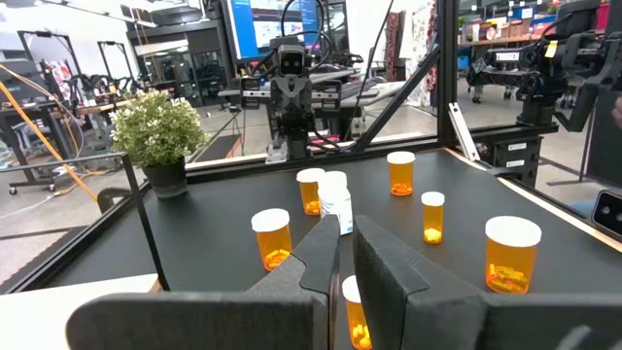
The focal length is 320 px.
Q: Would you say the spot at pixel (535, 56) lies more than 6 ft from where the camera is?
[A] No [B] Yes
A: [A]
Q: How far is the spot at pixel (59, 105) beyond the spot at pixel (526, 289) as seen from the camera?
[A] 4.0 ft [B] 12.7 ft [C] 7.1 ft
A: [B]
Q: Please tell me the depth of the spot at pixel (499, 92) as seen from the camera.
[A] 17.8 ft [B] 37.3 ft
A: [A]
Q: What is the distance between the camera and the spot at pixel (31, 184)?
[A] 13.3 ft [B] 7.8 ft
A: [A]
Q: What depth would a depth sensor at the camera report for the spot at pixel (163, 35)?
[A] 15.5 ft [B] 7.6 ft [C] 3.7 ft [D] 31.8 ft
A: [A]
Q: What depth does the camera see the spot at pixel (56, 36) at?
[A] 14.4 ft [B] 6.2 ft [C] 9.5 ft [D] 22.0 ft
A: [A]
Q: Estimate the distance that separates the spot at pixel (59, 105) and the spot at pixel (56, 36).
[A] 5.0 ft [B] 3.5 ft
A: [B]
